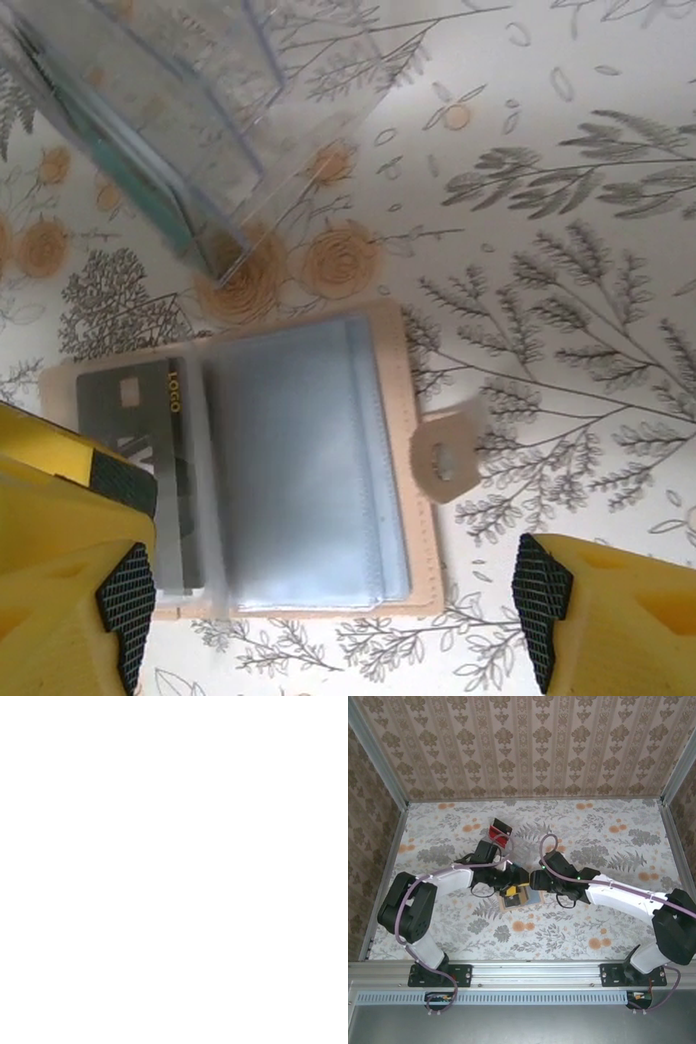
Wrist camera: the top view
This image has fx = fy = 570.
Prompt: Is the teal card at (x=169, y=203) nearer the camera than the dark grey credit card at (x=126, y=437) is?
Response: Yep.

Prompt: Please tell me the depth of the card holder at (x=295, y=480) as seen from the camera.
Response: 19.2 cm.

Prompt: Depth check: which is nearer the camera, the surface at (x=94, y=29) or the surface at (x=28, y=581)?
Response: The surface at (x=28, y=581).

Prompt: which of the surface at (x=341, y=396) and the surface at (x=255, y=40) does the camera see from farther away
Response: The surface at (x=255, y=40).

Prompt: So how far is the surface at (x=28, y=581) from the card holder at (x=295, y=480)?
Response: 12.2 cm.

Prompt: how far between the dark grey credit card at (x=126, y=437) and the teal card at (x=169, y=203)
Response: 9.4 cm.

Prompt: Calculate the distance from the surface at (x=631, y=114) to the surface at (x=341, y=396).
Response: 12.9 cm.

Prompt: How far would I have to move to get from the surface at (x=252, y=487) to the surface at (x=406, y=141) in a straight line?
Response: 13.5 cm.

